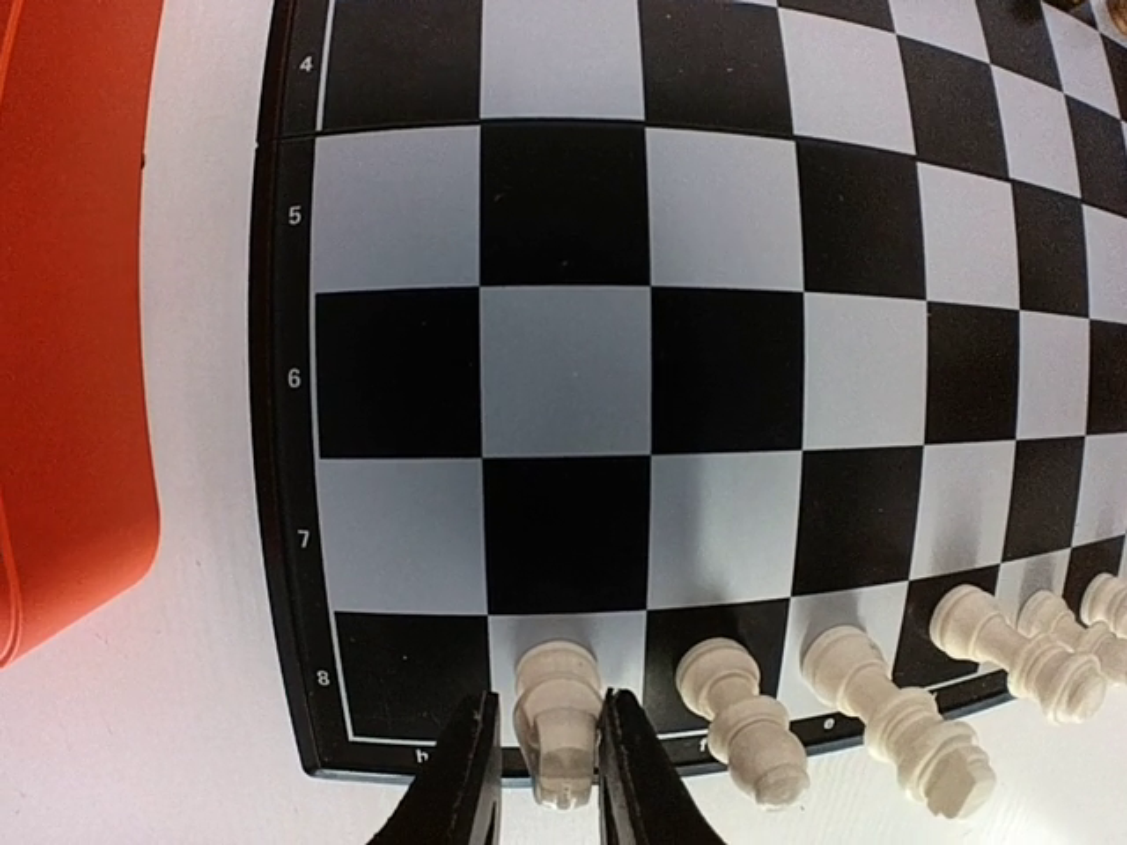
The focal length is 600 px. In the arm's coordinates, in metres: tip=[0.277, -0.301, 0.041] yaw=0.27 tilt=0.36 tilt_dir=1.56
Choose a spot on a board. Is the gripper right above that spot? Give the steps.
Board: at (293, 529)
Going straight down, the gripper lands at: (545, 723)
Offset right in the picture ≈ -0.048 m
Offset up in the picture ≈ 0.029 m
Picture right, in the arm's axes = (cos(yaw), sin(yaw)) = (cos(0.27), sin(0.27)) = (0.964, 0.267)
Picture up, in the arm's axes = (-sin(yaw), cos(yaw)) = (-0.267, 0.964)
Move = offset right × picture right + offset up × picture up = -0.048 × (0.964, 0.267) + 0.029 × (-0.267, 0.964) = (-0.054, 0.015) m
Target = tip + move = (0.277, -0.301) + (-0.054, 0.015) = (0.223, -0.286) m
Length of the move = √((-0.054)² + 0.015²) = 0.056 m
Lined up (within 0.02 m)? 0.056 ≥ 0.02, so no
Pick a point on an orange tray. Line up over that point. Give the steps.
Orange tray: at (71, 352)
Going straight down, the gripper lands at: (545, 723)
Offset right in the picture ≈ -0.094 m
Offset up in the picture ≈ 0.065 m
Picture right, in the arm's axes = (cos(yaw), sin(yaw)) = (cos(0.27), sin(0.27)) = (0.964, 0.267)
Picture up, in the arm's axes = (-sin(yaw), cos(yaw)) = (-0.267, 0.964)
Move = offset right × picture right + offset up × picture up = -0.094 × (0.964, 0.267) + 0.065 × (-0.267, 0.964) = (-0.108, 0.038) m
Target = tip + move = (0.277, -0.301) + (-0.108, 0.038) = (0.169, -0.263) m
Length of the move = √((-0.108)² + 0.038²) = 0.114 m
Lined up before moving (within 0.02 m)? 0.114 ≥ 0.02, so no
